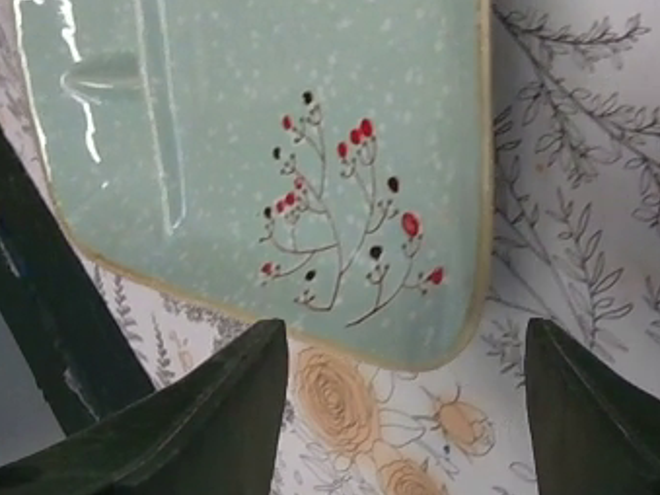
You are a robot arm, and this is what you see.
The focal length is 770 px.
1. Which of pixel [555, 289] and pixel [14, 104] is the camera farther from?
Pixel [14, 104].
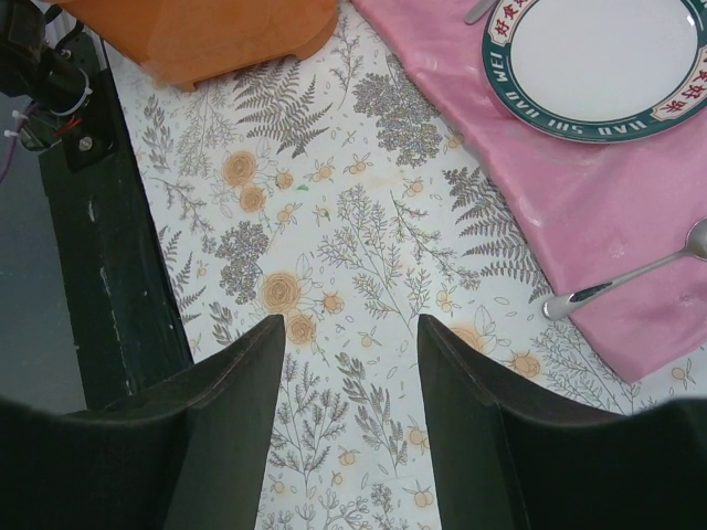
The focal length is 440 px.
2. Which of pixel [449, 485] and pixel [164, 59] is the camera farther from?
Pixel [164, 59].
